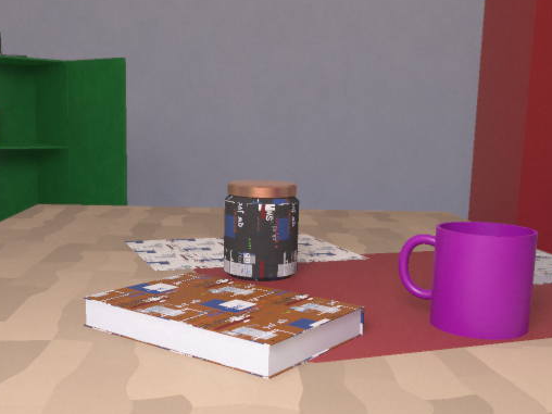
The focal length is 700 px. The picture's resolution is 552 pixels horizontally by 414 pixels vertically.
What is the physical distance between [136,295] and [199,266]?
0.827ft

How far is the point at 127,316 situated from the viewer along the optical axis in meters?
0.588

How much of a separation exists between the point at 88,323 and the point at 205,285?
4.57 inches

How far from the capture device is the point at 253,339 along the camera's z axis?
1.673ft

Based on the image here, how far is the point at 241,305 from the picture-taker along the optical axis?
0.602 meters

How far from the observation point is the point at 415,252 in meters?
1.018

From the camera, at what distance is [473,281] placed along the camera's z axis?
1.998ft

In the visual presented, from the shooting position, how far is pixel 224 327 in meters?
0.538

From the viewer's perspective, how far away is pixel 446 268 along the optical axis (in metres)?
0.627

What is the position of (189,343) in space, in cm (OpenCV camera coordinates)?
(-6.8, 10.8, 54.8)

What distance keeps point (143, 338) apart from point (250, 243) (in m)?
0.245

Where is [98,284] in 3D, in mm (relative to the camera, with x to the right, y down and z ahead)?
(-198, 86, 781)

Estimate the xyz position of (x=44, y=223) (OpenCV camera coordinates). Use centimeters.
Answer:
(-39.6, 2.9, 120.3)

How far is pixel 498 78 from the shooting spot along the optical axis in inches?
77.51

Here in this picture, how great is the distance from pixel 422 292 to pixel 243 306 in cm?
18.5

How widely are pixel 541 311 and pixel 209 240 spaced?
0.522 m

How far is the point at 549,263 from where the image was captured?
90.2cm
